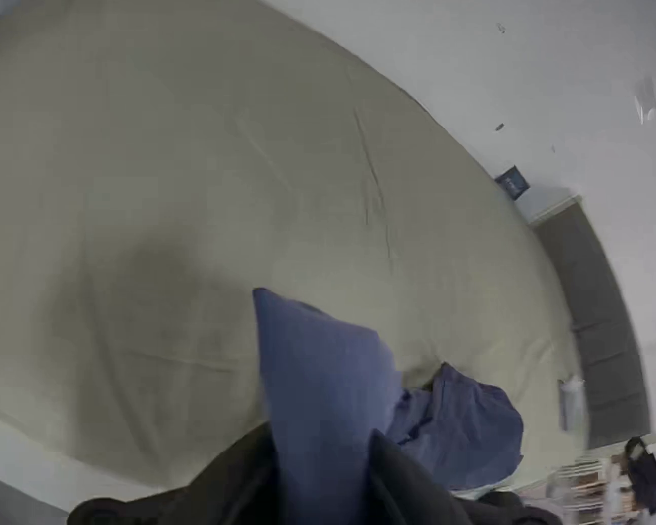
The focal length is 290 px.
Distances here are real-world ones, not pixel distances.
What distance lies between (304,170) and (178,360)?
268mm

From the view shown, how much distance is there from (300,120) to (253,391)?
38.2cm

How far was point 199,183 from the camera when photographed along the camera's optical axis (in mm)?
262

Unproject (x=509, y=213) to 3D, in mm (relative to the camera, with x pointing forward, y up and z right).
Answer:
(1010, 213, 729)

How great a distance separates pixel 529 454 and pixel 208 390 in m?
0.65

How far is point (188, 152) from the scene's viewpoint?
0.884 ft

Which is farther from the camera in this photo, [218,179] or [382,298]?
[382,298]

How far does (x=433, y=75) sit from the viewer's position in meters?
0.90

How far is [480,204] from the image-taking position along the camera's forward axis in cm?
78.6

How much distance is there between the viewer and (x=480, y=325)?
1.507 ft

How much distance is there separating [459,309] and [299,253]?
0.29m

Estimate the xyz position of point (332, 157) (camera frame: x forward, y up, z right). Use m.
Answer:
(0.412, 0.156, 0.007)

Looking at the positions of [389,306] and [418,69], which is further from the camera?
[418,69]

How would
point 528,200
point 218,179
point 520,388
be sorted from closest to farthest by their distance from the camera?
point 218,179 < point 520,388 < point 528,200

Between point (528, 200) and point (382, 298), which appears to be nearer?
point (382, 298)

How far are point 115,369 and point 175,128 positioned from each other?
0.833ft

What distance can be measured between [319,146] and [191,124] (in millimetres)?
189

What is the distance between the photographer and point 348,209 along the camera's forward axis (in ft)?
1.23

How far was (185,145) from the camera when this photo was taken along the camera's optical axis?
0.889 feet

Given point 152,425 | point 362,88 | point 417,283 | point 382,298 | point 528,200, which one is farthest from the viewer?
point 528,200

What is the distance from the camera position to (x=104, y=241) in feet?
0.62

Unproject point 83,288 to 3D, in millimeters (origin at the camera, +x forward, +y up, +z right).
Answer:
(165, -15, -185)

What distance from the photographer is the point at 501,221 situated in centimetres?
85.7
